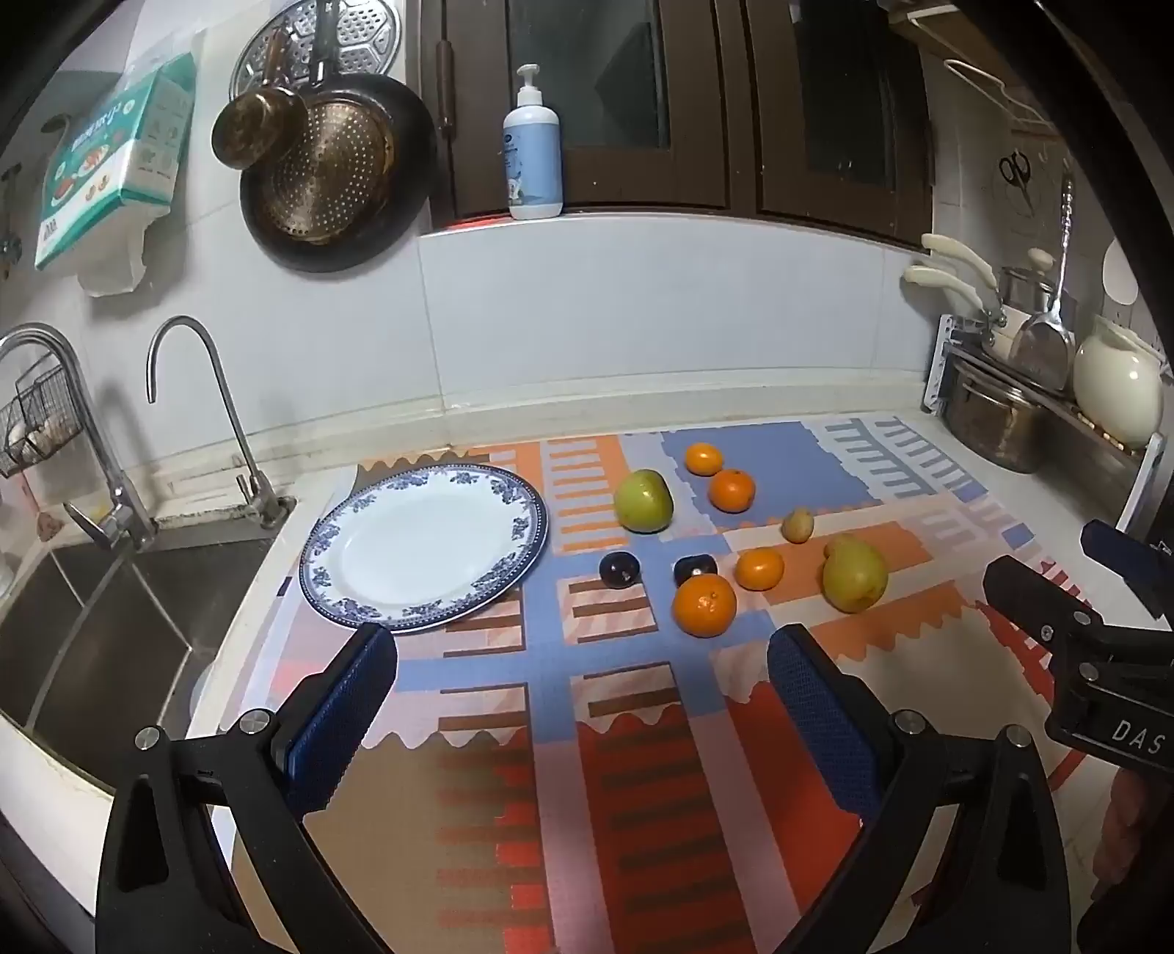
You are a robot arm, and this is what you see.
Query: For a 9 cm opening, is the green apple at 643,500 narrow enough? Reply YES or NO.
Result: YES.
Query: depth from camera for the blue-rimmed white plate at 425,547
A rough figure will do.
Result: 36 cm.
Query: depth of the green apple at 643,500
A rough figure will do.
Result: 34 cm.
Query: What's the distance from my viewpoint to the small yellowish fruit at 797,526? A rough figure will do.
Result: 33 cm.
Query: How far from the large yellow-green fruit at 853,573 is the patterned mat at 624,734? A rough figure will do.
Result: 18 cm.
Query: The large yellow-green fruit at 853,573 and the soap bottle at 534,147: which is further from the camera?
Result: The soap bottle.
